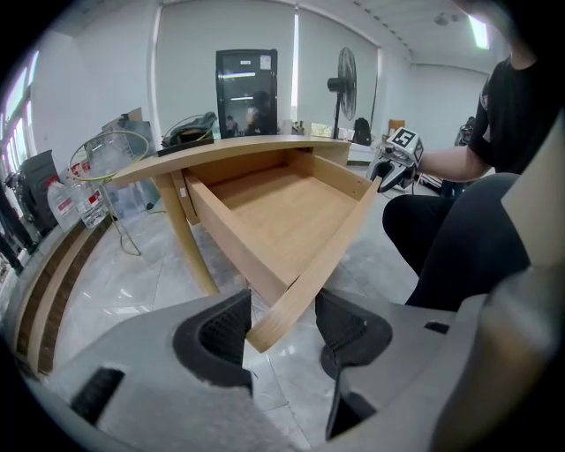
1. Depth of the point at (199, 216) from the viewer?
9.0 in.
2. Please compute the straight-line distance between the point at (379, 183) and the point at (388, 154).
4.2 in.
3. Check whether the distance from the camera to the point at (333, 158) is below 10 in. Reply YES or NO.
NO.
4. Nearer to camera: the point at (161, 260), or the point at (388, 154)?
The point at (388, 154).
